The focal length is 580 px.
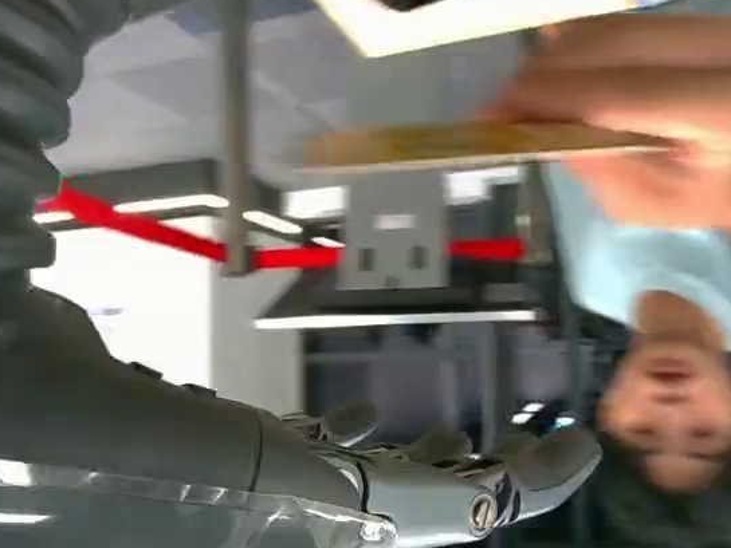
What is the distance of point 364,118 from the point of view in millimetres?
1297

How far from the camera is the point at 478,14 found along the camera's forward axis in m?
0.62

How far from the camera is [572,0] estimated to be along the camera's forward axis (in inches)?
22.58

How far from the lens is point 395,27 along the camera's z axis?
66.6 cm

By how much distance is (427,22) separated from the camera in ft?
2.12

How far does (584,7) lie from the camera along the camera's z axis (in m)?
0.58
